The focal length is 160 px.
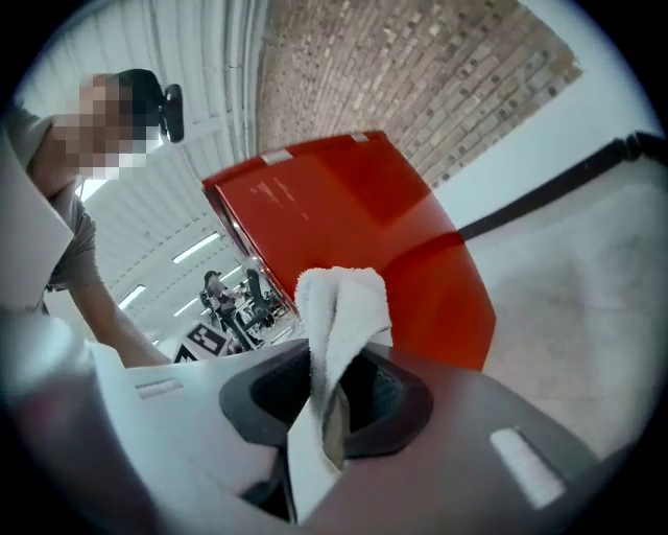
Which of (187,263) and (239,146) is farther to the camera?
(187,263)

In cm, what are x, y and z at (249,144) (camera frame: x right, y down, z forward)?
(-120.8, -173.6, 188.2)

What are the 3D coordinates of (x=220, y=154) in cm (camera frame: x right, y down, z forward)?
(-181.5, -176.5, 198.3)

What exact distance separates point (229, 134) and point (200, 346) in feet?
8.23

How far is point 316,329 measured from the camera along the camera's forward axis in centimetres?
8.9

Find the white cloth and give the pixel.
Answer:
(340, 303)

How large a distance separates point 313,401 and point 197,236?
412.3 centimetres

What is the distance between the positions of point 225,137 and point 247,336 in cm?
255.6

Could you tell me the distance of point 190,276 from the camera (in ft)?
12.54

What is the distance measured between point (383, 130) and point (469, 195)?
2.079ft

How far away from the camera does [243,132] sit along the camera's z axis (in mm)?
1634

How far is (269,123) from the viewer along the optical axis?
4.765 feet

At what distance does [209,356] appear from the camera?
155 millimetres

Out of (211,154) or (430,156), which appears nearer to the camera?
(430,156)

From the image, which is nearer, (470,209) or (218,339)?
(218,339)

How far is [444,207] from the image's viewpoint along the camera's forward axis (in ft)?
2.60

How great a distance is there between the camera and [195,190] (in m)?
2.19

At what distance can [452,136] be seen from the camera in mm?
549
